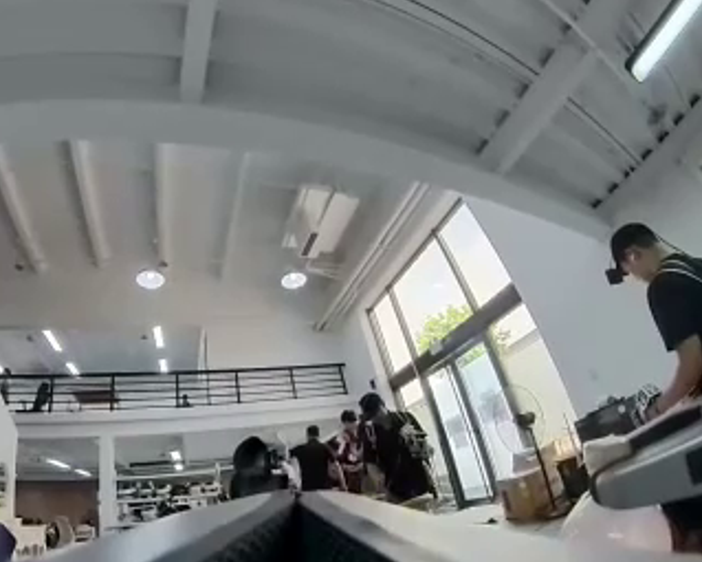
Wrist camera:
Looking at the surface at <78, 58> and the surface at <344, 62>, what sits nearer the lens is the surface at <78, 58>.
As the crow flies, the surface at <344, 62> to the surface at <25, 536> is 5.4 meters.
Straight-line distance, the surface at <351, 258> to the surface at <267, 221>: 2.0 meters.
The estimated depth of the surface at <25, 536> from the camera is 1.9 meters.
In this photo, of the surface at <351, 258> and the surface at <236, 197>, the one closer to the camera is the surface at <236, 197>.
